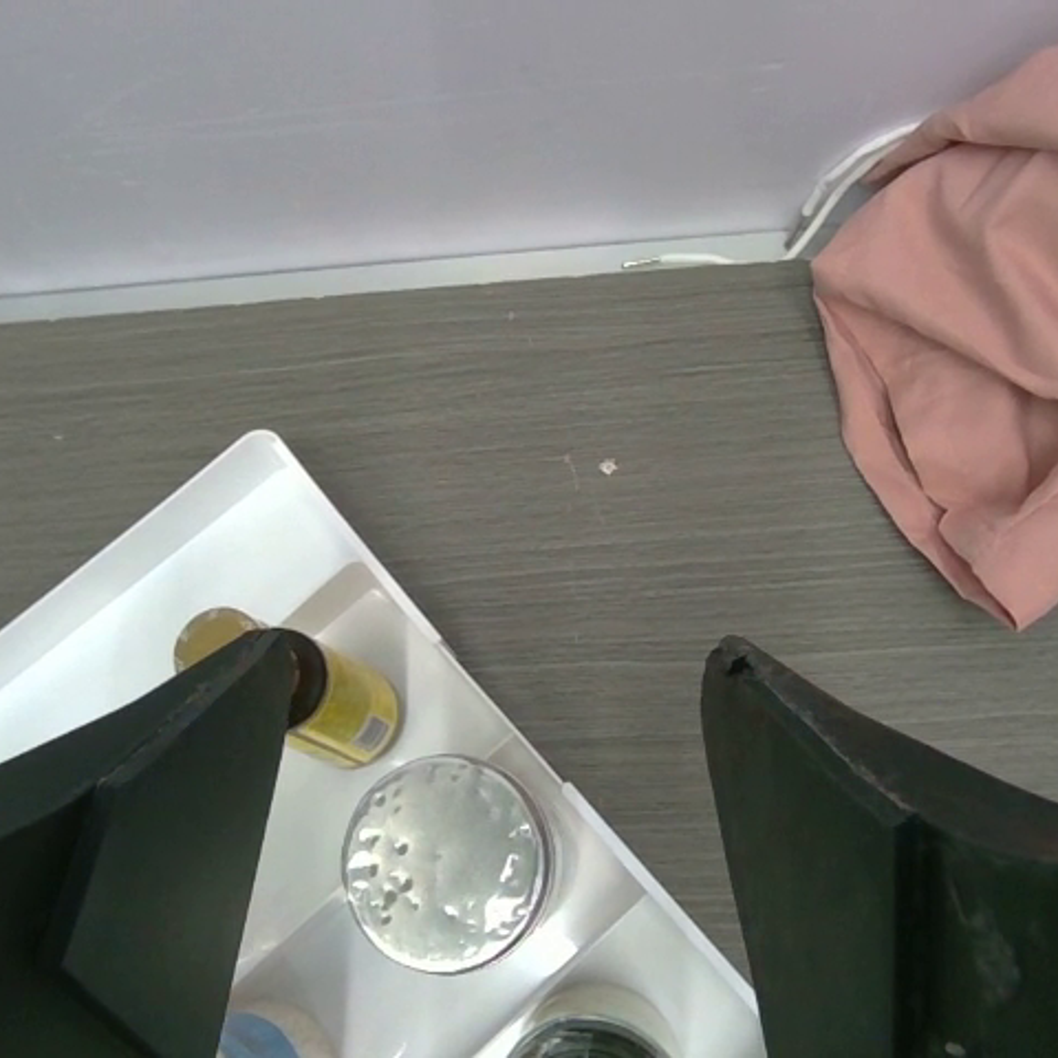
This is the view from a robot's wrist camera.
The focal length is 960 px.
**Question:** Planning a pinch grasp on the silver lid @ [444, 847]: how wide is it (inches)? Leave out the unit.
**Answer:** 2.2

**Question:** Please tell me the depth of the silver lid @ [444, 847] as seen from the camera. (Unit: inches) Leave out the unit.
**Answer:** 10.2

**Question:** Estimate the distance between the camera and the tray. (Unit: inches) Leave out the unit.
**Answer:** 18.0

